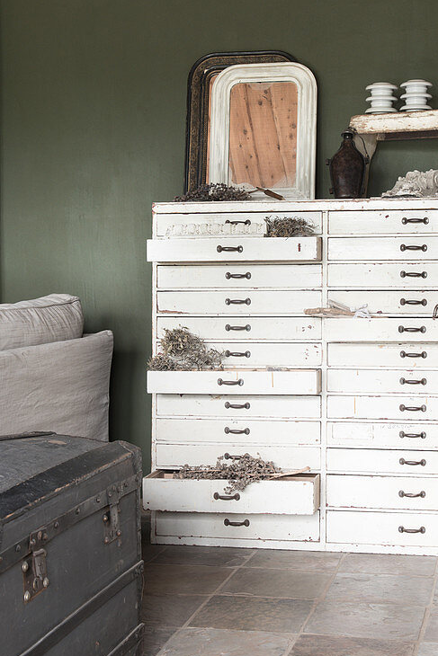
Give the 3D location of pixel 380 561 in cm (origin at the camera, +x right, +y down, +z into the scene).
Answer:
(66, 95, 378)

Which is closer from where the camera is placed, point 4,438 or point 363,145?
point 4,438

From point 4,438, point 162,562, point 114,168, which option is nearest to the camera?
point 4,438

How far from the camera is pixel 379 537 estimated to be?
3.86 m

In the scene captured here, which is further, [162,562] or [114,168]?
[114,168]

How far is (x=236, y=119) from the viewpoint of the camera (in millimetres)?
4456

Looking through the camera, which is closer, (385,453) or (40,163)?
(385,453)

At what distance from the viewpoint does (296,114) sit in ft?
14.4

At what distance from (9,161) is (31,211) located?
289 mm

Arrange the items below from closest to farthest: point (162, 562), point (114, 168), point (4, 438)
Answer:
point (4, 438) → point (162, 562) → point (114, 168)

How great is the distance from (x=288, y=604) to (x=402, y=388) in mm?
1040

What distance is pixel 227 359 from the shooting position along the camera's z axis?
4.00 meters

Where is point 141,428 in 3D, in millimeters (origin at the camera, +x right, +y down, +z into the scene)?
(-392, 509, 4758)

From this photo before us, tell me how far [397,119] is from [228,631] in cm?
225

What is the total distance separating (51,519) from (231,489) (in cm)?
184

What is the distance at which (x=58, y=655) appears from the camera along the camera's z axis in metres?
2.15

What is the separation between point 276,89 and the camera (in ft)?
14.6

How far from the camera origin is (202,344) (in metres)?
4.01

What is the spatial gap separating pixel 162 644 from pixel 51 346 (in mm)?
1444

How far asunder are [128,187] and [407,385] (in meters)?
1.81

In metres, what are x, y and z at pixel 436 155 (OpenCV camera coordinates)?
(1.03, -0.82, 4.34)

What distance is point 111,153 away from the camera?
4.74 meters

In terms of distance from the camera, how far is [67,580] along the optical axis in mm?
2190
